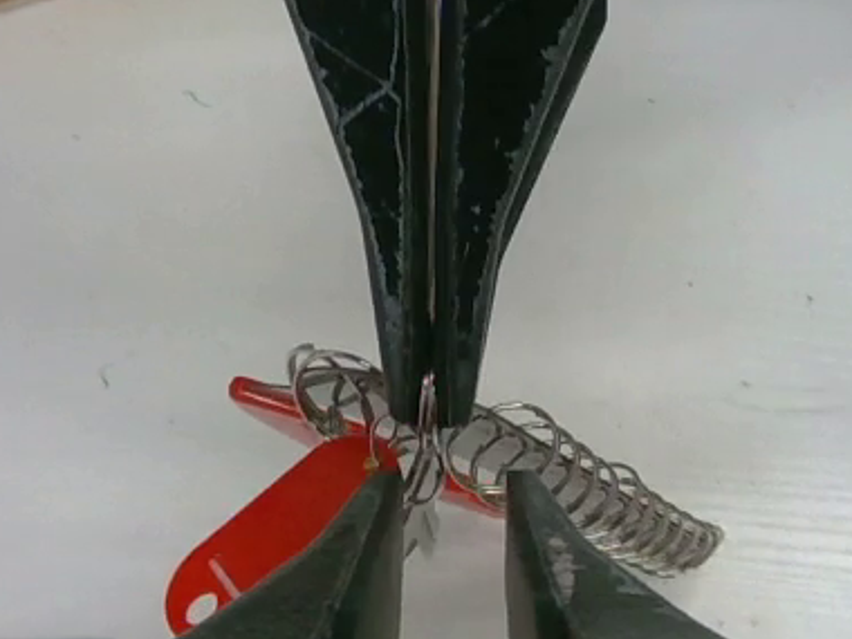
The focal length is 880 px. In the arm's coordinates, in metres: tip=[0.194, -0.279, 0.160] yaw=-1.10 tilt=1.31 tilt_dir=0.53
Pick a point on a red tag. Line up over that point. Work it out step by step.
Red tag: at (288, 516)
Going straight down, the gripper lands at: (548, 620)
Gap right in the picture ~ -0.027 m
Gap up in the picture ~ -0.004 m
Picture right, in the arm's axes = (cos(yaw), sin(yaw)) = (cos(-1.10), sin(-1.10)) = (0.454, -0.891)
Picture up, in the arm's axes = (-sin(yaw), cos(yaw)) = (0.891, 0.454)
Move = gap right * picture right + gap up * picture up = -0.027 * (0.454, -0.891) + (-0.004) * (0.891, 0.454) = (-0.016, 0.022) m
New position = tip + move = (0.194, -0.279) + (-0.016, 0.022) = (0.178, -0.257) m
Length of the move = sqrt((-0.016)**2 + 0.022**2) = 0.027 m
Lined up already (within 0.02 m)? 0.027 >= 0.02, so no
